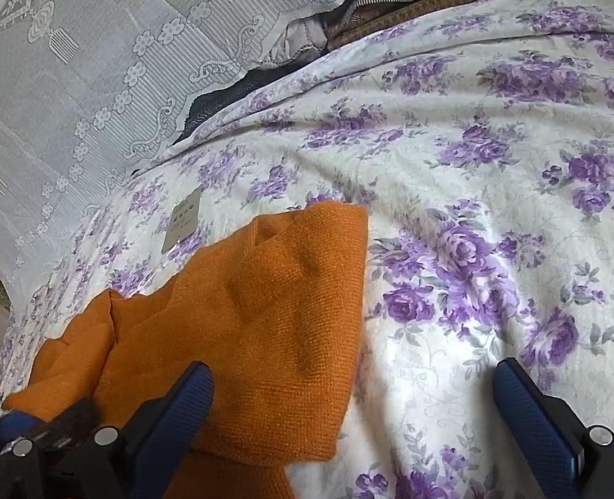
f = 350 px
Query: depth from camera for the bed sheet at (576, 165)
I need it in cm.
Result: 12.1
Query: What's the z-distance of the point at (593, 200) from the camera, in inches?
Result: 4.2
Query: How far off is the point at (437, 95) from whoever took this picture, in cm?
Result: 21.6
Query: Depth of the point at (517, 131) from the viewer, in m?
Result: 0.158
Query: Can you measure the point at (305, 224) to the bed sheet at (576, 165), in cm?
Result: 13.3
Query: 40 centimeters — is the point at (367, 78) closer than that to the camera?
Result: yes
